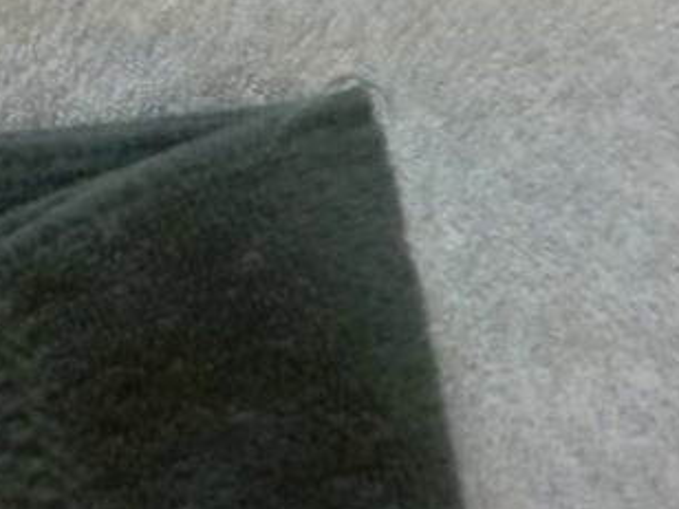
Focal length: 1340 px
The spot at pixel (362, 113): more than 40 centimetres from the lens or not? no
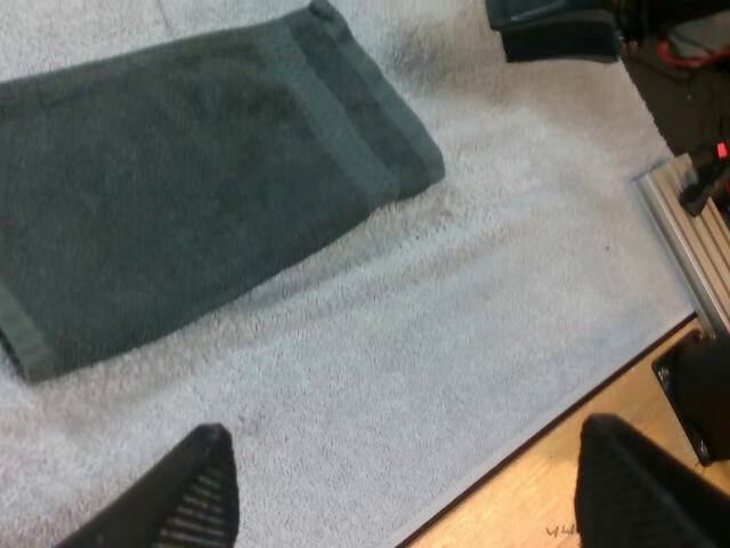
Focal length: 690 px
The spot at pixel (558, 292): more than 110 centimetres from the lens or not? no
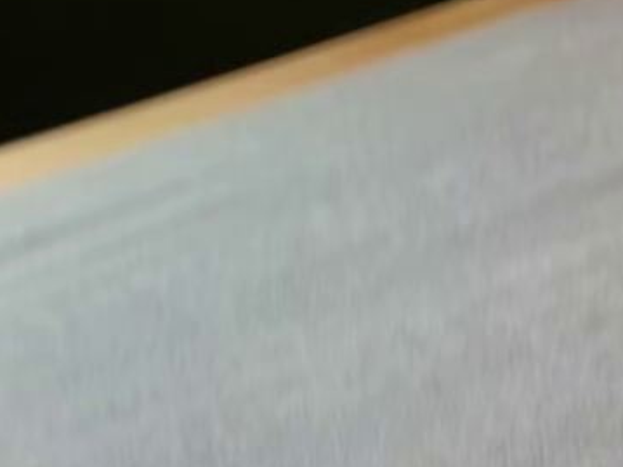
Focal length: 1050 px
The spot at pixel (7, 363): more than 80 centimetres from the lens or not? no
